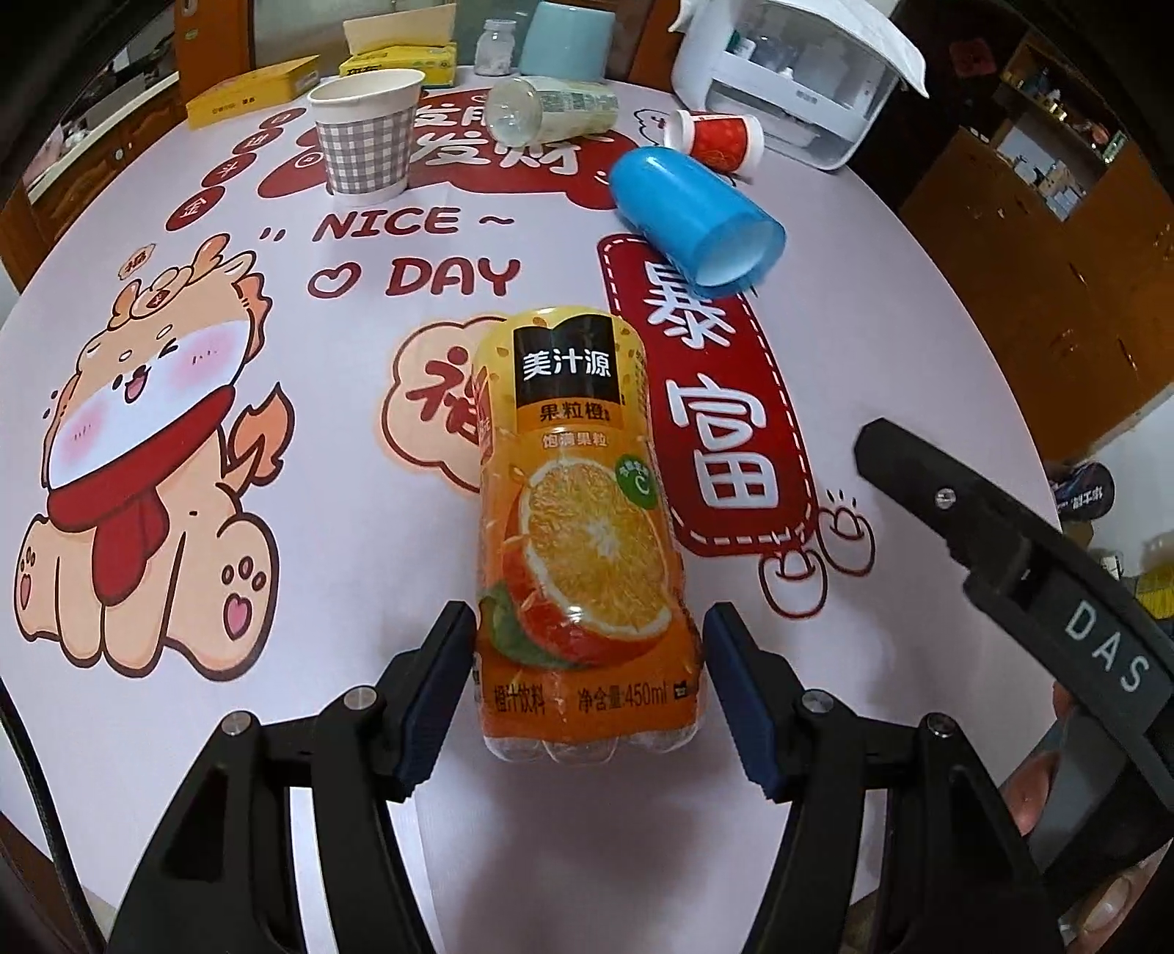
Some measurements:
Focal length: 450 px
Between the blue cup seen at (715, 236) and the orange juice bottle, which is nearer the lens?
The orange juice bottle is nearer the lens.

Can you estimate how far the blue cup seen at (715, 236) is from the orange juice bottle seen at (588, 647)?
Somewhere around 20.7 centimeters.

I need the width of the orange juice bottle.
About 5.0 centimeters across.

